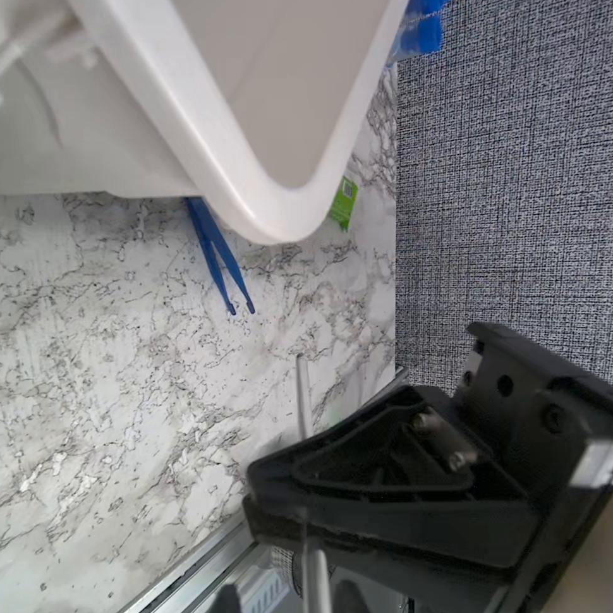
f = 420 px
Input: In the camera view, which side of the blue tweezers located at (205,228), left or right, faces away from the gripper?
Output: left
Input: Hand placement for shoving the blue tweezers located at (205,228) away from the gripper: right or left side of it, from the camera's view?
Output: right
